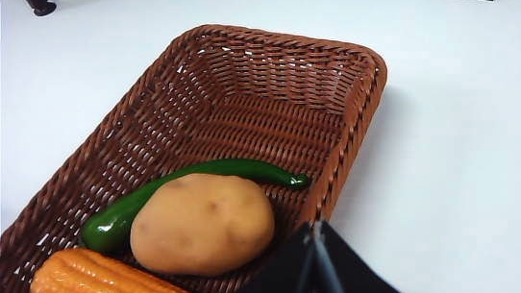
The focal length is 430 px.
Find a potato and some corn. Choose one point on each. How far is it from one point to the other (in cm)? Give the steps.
Potato: pixel (204, 225), depth ~ 25.9 cm
Corn: pixel (82, 285), depth ~ 25.2 cm
Offset in the image plane ~ 7.7 cm
Depth offset = 25.9 - 25.2 = 0.7 cm
Straight-line distance = sqrt(offset in the image plane**2 + depth offset**2) = sqrt(7.7**2 + 0.7**2) = 7.7 cm
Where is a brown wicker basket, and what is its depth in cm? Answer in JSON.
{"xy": [285, 100], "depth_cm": 39.8}
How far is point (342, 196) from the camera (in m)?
0.343
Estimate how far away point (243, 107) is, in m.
0.397
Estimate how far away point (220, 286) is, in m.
0.287
